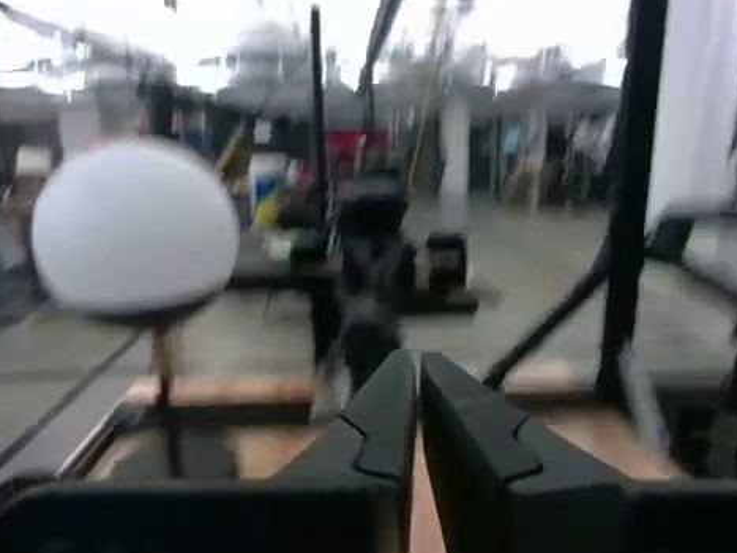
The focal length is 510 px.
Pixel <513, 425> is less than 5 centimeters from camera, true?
No.

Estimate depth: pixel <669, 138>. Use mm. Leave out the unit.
3945

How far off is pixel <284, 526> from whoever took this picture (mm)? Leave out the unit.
35

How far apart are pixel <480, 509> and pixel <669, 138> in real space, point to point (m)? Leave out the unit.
4.66

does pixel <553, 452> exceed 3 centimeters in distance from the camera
Yes.

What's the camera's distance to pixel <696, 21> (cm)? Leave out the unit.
369

